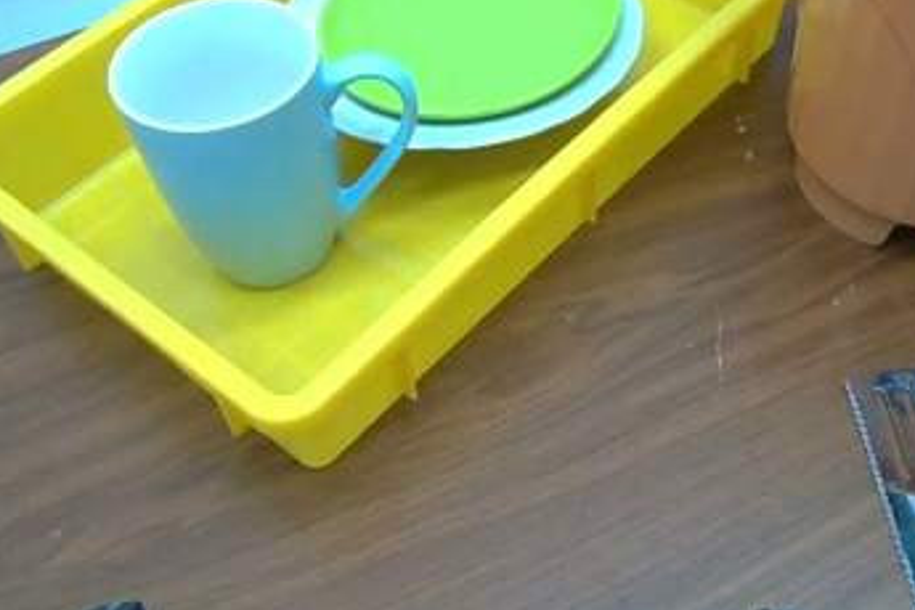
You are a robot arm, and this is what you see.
Q: What gripper opening do I need for the mug seen at (224, 88), in cm?
A: 11.6 centimeters
Q: Where along the depth axis is the mug seen at (224, 88), counting from the camera, in cm?
A: 42.5 centimeters
